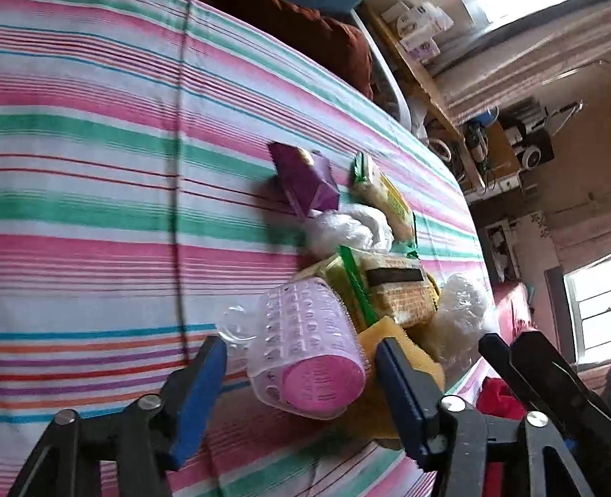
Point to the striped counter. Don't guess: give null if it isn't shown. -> (x=53, y=222)
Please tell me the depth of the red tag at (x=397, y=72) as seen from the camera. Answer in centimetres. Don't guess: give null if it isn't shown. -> null
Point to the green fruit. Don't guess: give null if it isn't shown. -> null
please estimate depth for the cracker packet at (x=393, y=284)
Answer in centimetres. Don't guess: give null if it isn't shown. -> 17.6 cm.
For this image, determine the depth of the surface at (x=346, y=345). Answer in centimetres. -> 10.5 cm.
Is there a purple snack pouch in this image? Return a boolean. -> True
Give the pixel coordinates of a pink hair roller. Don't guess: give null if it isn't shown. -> (x=309, y=350)
